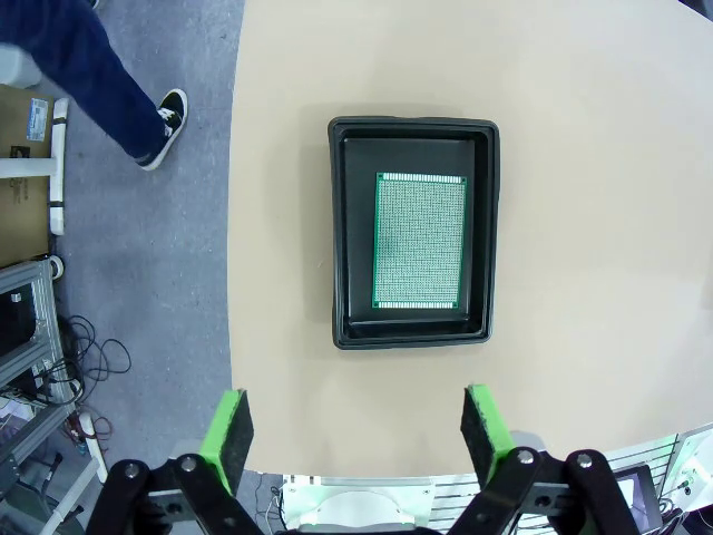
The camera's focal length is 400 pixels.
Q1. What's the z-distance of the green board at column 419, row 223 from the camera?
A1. 0.345m.

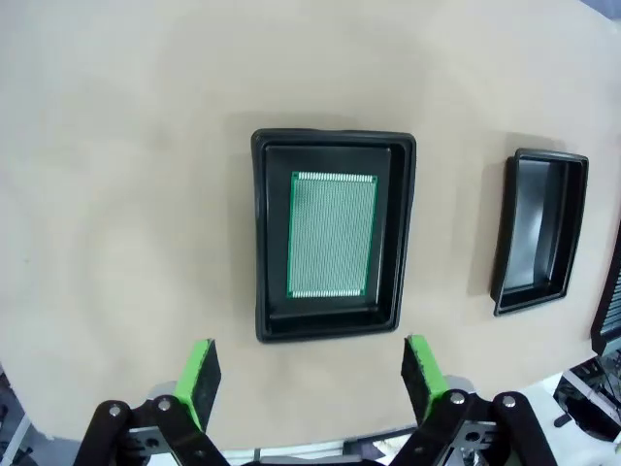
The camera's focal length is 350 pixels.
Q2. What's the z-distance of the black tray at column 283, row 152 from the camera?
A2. 0.294m.

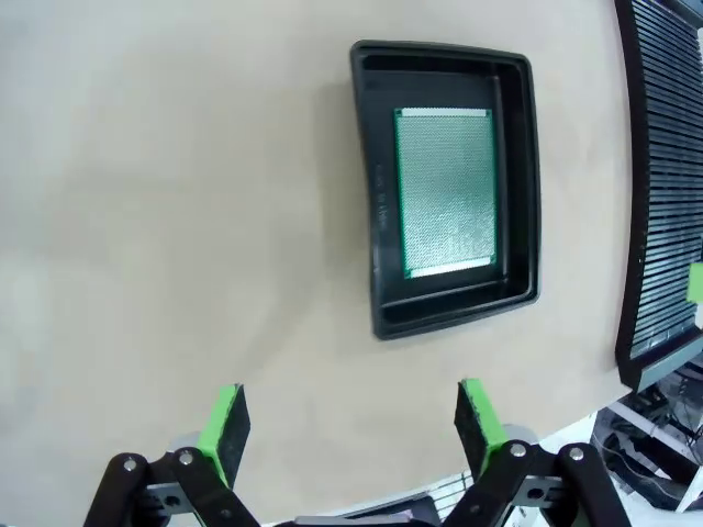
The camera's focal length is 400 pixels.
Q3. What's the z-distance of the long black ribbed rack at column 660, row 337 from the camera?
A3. 0.374m.

